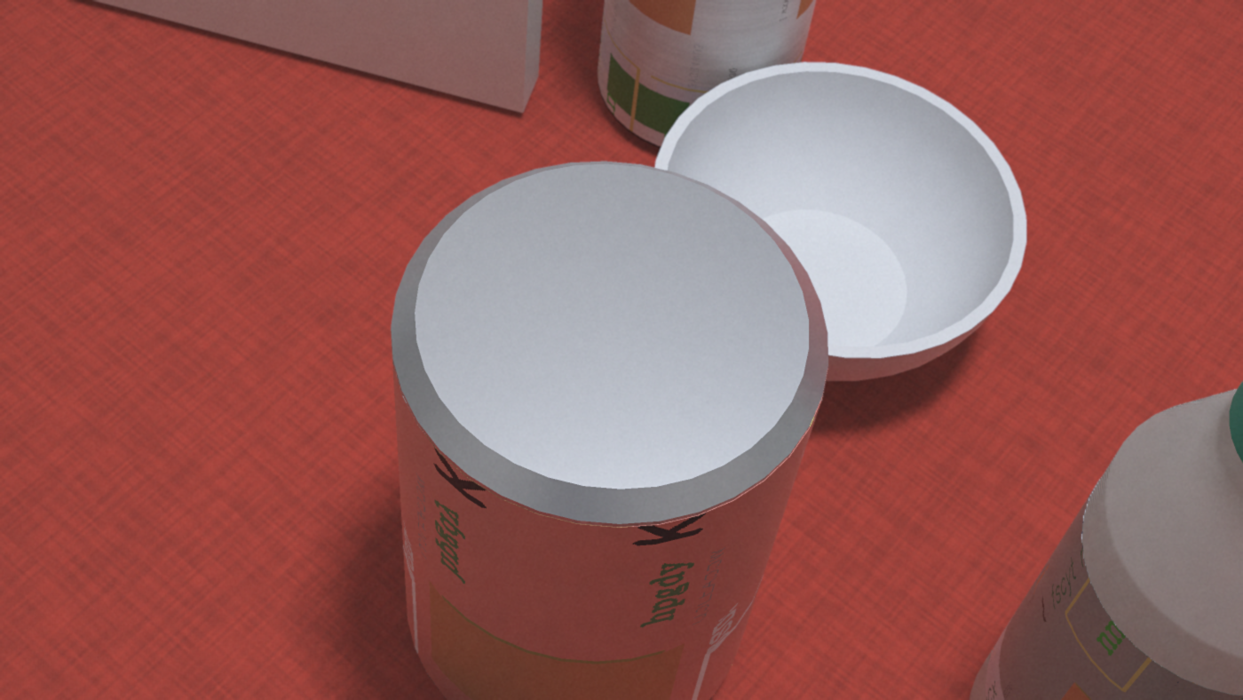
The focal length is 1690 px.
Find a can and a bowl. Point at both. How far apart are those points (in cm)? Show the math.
Can: at (597, 432), depth ≈ 26.9 cm
Bowl: at (865, 202), depth ≈ 43.4 cm
Offset in the image plane ≈ 8.4 cm
Depth offset = 43.4 - 26.9 = 16.5 cm
Total distance = √(offset in the image plane² + depth offset²) = √(8.4² + 16.5²) = 18.5 cm
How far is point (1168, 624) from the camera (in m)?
0.278
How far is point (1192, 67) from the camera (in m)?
0.481
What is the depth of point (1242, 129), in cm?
47.0
